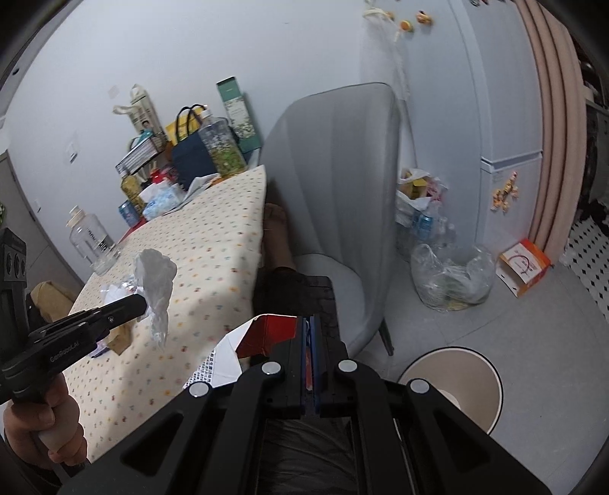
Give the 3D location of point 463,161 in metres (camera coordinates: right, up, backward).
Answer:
(0.611, 0.383, -0.683)

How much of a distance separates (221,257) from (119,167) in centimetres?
98.2

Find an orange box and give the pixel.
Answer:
(525, 272)

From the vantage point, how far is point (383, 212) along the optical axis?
34.4 centimetres

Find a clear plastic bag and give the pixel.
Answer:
(451, 278)

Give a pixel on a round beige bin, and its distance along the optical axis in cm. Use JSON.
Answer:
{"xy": [453, 385], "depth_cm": 45.4}

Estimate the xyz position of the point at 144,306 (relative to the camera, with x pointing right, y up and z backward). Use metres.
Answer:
(-0.135, -0.038, -0.163)

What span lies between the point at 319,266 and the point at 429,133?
77.8 centimetres

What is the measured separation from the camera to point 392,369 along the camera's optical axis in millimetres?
779

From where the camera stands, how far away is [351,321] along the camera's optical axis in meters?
0.514

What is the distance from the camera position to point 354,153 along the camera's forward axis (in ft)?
1.380

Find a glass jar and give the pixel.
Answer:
(91, 240)

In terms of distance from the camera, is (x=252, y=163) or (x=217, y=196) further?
(x=252, y=163)

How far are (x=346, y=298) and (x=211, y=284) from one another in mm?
370

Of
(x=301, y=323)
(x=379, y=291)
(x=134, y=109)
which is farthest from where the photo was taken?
(x=134, y=109)

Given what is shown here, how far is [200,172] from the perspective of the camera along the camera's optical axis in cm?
68.8

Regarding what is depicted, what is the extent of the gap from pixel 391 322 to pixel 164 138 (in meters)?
1.332

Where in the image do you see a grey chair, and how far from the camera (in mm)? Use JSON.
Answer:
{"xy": [342, 183], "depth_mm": 501}

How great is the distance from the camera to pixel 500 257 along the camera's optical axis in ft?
2.647

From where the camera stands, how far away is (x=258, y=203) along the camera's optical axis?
46.0 centimetres

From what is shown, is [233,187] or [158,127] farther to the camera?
[158,127]

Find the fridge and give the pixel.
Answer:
[491, 114]

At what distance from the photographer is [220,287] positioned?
0.890ft
